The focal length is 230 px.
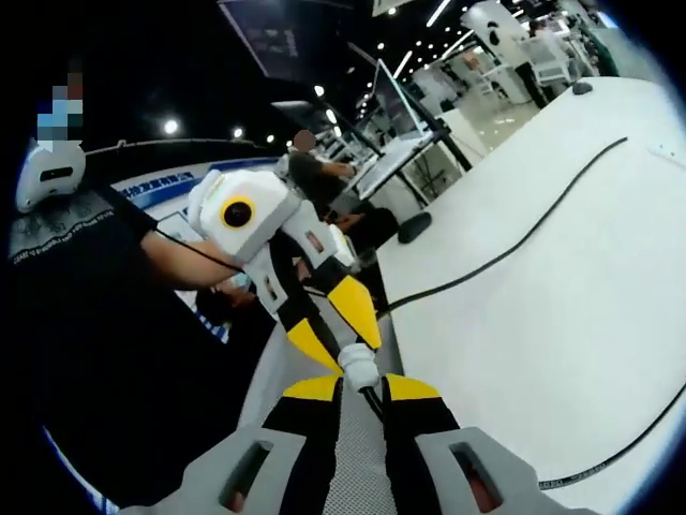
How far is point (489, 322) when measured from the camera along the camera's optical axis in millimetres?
228

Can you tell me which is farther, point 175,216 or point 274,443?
point 175,216

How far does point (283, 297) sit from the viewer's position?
0.527 feet

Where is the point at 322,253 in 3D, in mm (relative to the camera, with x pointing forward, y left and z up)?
(164, 23, 9)

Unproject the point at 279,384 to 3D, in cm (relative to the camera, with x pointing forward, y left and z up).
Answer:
(24.0, 9.0, -14.4)

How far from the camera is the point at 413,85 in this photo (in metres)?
3.810

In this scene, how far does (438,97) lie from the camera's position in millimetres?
3827

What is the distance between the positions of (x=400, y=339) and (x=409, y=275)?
0.143 meters

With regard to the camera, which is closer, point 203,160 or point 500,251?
point 500,251

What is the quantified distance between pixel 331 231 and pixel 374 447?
238 millimetres

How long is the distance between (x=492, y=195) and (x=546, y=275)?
9.68 inches

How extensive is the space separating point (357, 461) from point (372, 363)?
0.170m

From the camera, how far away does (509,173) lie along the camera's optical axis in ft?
1.234

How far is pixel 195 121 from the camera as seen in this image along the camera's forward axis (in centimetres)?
161.0

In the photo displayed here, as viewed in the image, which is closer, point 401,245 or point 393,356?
point 393,356

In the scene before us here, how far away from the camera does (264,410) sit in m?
0.205

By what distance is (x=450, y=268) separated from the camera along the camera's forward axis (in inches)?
13.77
